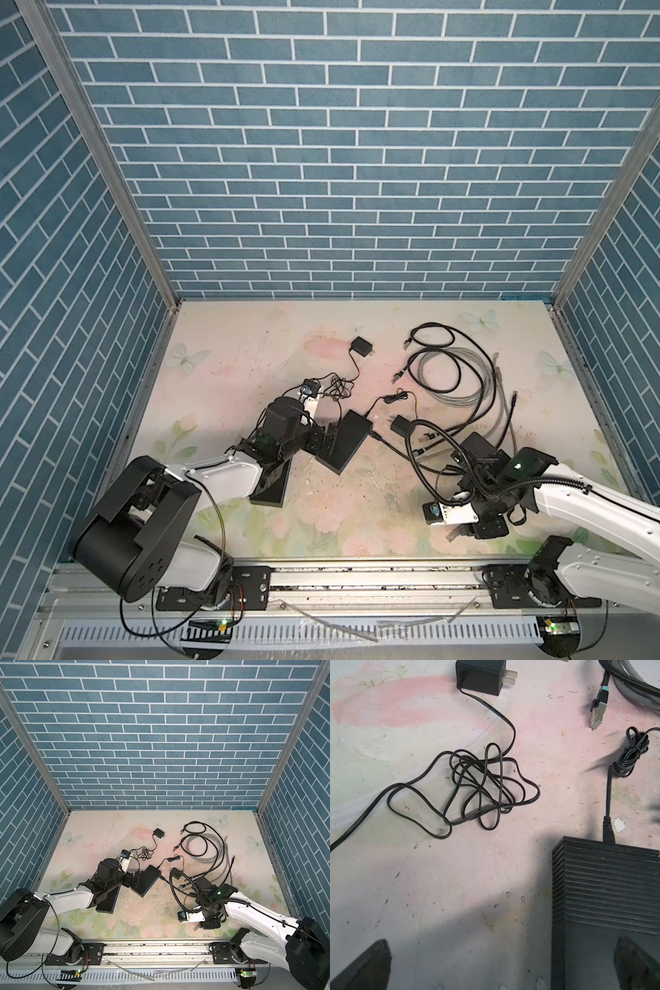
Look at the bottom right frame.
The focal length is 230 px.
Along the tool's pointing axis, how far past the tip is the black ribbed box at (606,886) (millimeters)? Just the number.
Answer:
45
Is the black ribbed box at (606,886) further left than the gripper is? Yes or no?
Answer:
No.
